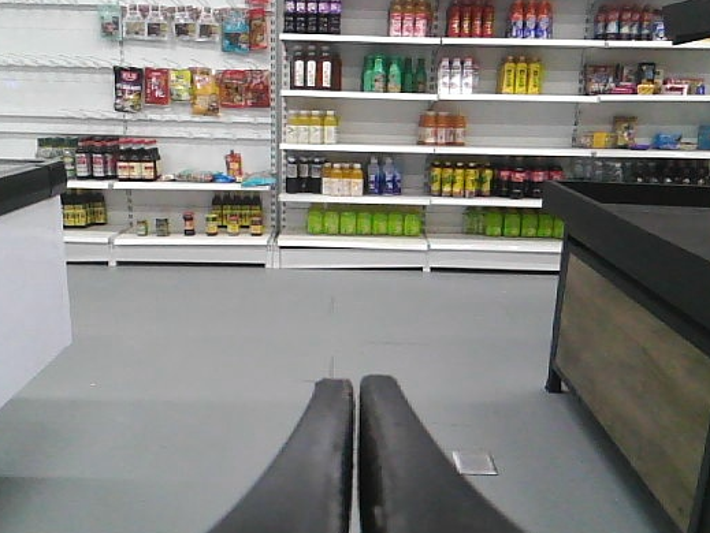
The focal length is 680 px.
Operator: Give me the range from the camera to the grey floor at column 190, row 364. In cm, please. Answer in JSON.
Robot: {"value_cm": 256.4}
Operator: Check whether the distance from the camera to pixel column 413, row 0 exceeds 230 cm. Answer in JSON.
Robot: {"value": true}
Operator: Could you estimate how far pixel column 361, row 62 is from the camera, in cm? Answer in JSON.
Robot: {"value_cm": 396.0}
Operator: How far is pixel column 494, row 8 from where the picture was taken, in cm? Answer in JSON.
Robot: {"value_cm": 380.3}
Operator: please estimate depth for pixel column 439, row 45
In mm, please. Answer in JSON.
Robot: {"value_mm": 3882}
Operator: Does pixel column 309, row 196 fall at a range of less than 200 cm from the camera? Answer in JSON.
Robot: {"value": false}
